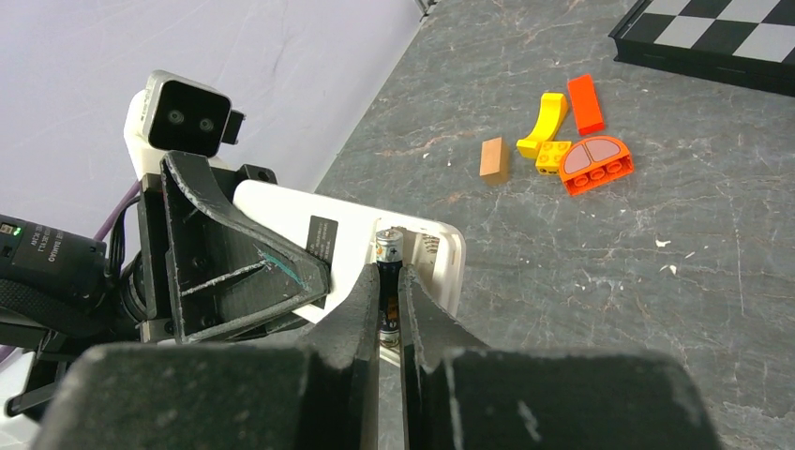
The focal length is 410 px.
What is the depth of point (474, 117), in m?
0.552
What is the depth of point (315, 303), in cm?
16.7
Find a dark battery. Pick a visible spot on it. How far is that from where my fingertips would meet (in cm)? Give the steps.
Where the fingertips would meet: at (391, 272), depth ≈ 15.0 cm
Dark battery: at (387, 236), depth ≈ 13.8 cm
Ahead = object depth - fingertip depth = 13.8 - 15.0 = -1.2 cm
Right of the fingertips ≈ -0.1 cm
Down from the fingertips ≈ -1.3 cm
Straight-line distance = √(ahead² + right² + down²) = √((-1.2)² + (-0.1)² + (-1.3)²) = 1.8 cm
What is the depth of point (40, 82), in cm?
48.4
